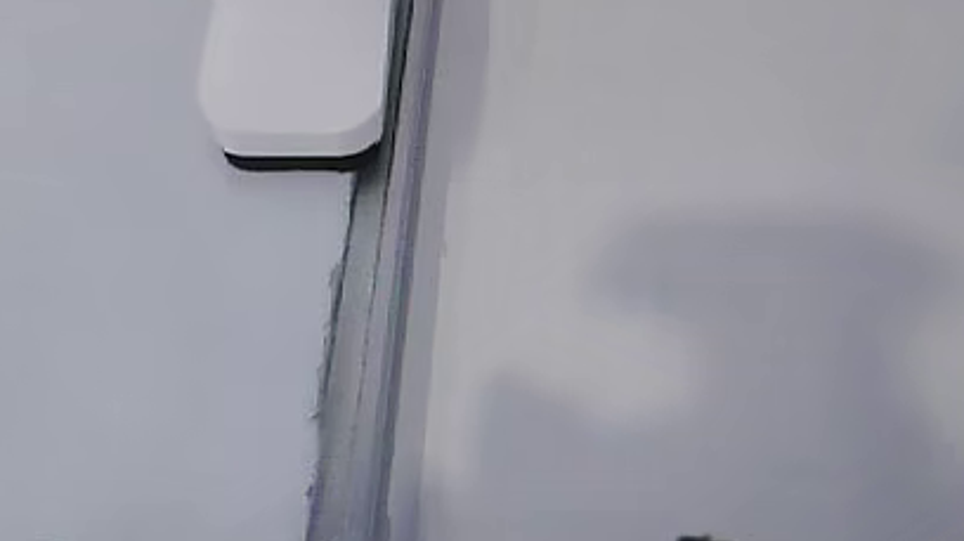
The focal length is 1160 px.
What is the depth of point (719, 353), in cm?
35.6
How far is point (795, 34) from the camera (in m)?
0.424
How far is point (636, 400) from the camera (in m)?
0.350
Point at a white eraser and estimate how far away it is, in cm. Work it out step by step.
Pixel: (298, 29)
Endpoints: (212, 9), (391, 25)
Size in pixels = √((391 − 212)² + (25 − 9)²) = 180 px
Physical size ≈ 6.2 cm
Distance = focal length × physical size / size in pixels = 1160 × 6.2 / 180 = 40.0 cm
